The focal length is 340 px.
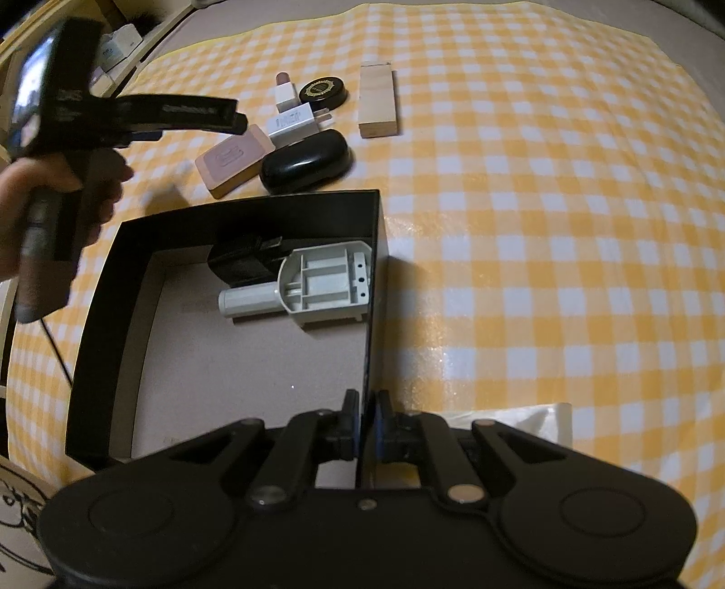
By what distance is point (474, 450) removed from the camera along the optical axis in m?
0.081

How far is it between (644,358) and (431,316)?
0.157 metres

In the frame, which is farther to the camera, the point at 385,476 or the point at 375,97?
the point at 375,97

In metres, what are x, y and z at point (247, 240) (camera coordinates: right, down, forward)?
(-0.082, -0.049, 0.210)

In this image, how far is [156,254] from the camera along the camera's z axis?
0.782ft

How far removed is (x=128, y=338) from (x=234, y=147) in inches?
8.16

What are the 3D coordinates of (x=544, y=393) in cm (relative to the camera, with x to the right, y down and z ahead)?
(10.7, 4.9, 18.5)

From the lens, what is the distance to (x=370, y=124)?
0.264m

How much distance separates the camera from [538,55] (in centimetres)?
27.9

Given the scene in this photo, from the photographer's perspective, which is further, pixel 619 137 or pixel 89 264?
pixel 89 264

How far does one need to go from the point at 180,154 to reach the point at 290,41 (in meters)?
0.255

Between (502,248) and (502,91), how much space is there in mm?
192

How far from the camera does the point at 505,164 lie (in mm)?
240

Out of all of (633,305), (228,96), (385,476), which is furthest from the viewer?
(228,96)

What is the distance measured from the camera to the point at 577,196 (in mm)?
218

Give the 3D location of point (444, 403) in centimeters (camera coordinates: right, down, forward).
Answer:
(4.5, 5.4, 19.6)

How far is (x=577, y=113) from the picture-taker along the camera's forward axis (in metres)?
0.244

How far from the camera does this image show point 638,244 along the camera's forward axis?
0.196m

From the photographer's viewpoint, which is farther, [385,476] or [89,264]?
[89,264]

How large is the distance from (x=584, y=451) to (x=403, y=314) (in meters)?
0.150

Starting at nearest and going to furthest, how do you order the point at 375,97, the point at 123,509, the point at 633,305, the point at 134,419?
the point at 123,509, the point at 633,305, the point at 134,419, the point at 375,97

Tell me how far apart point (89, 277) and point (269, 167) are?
23.9 centimetres

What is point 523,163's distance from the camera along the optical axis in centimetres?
23.7
